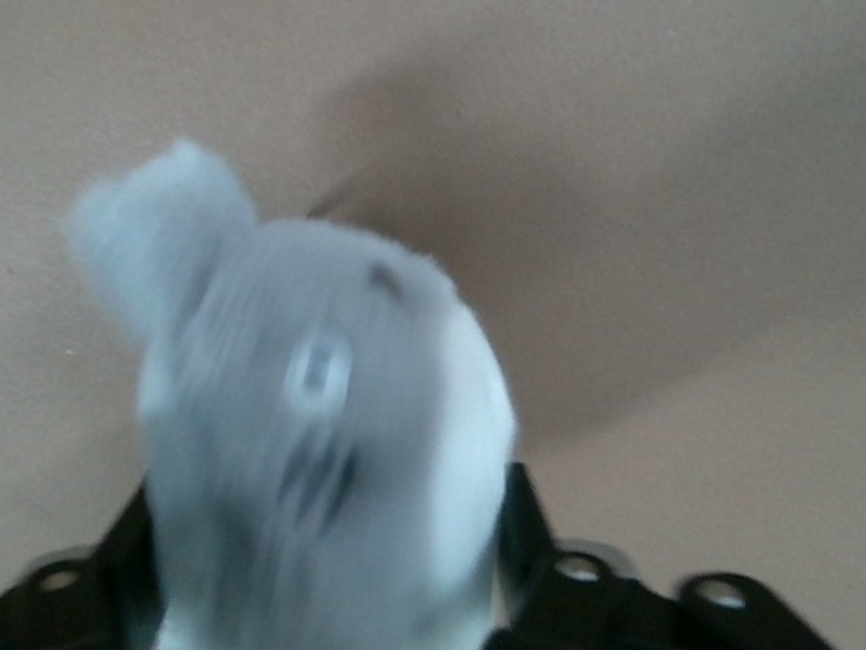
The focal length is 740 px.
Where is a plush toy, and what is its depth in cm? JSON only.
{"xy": [325, 402], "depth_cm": 12.1}
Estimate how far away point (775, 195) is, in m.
0.18
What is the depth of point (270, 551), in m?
0.12
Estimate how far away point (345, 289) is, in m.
0.13
